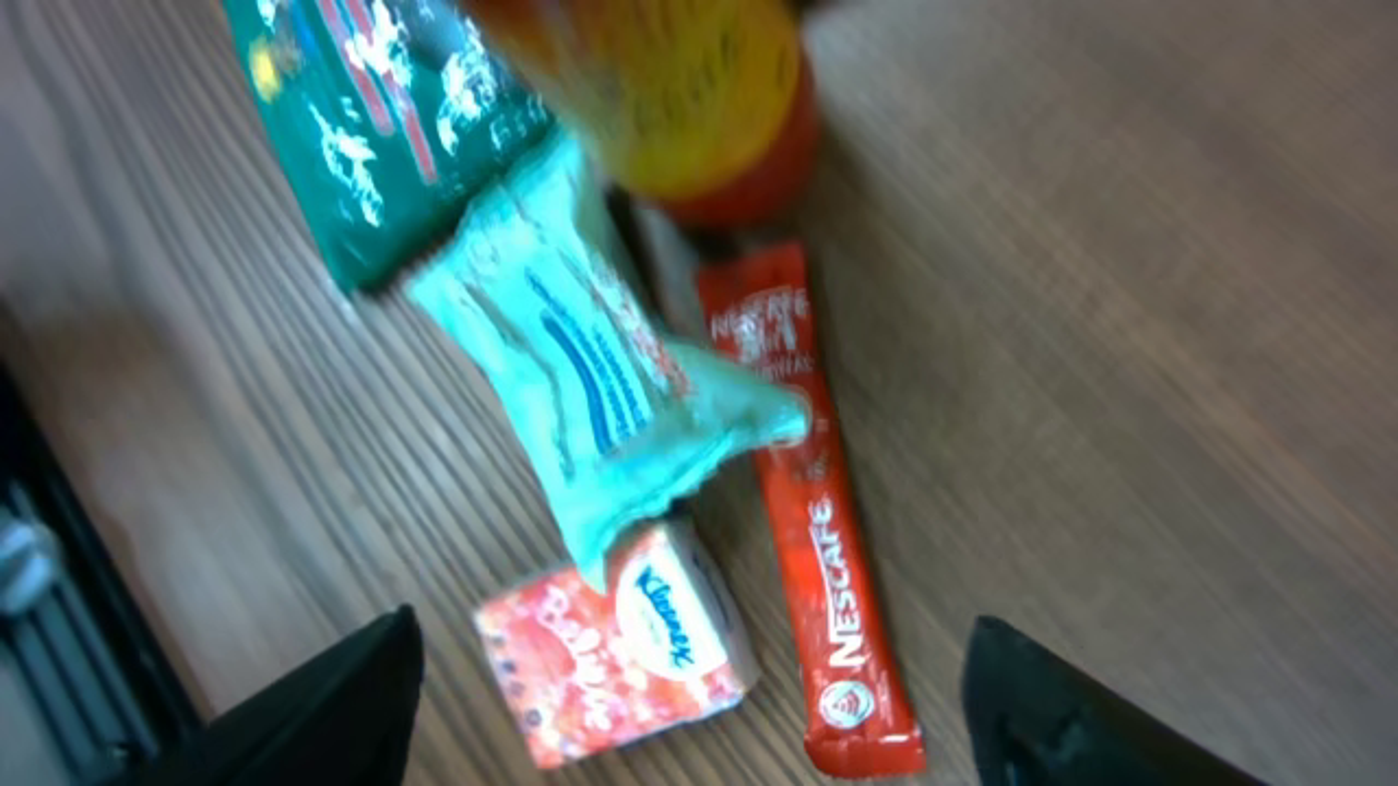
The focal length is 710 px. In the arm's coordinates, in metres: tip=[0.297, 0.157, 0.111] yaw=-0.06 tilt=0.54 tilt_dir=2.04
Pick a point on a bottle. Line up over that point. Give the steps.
Bottle: at (678, 79)
Where the gripper would land: (806, 528)
Error right in the image ≈ -0.016 m
Error up in the image ≈ 0.097 m
Image right, in the arm's axes = (cos(yaw), sin(yaw)) = (cos(-0.06), sin(-0.06)) = (0.998, -0.060)
Image up, in the arm's axes = (-sin(yaw), cos(yaw)) = (0.060, 0.998)
Move = error right × image right + error up × image up = -0.016 × (0.998, -0.060) + 0.097 × (0.060, 0.998) = (-0.010, 0.098) m
Goal = tip + move = (0.297, 0.157) + (-0.010, 0.098) = (0.287, 0.255) m
Length of the move = √((-0.010)² + 0.098²) = 0.099 m
Lined up before the move (within 0.02 m)? 0.099 ≥ 0.02, so no
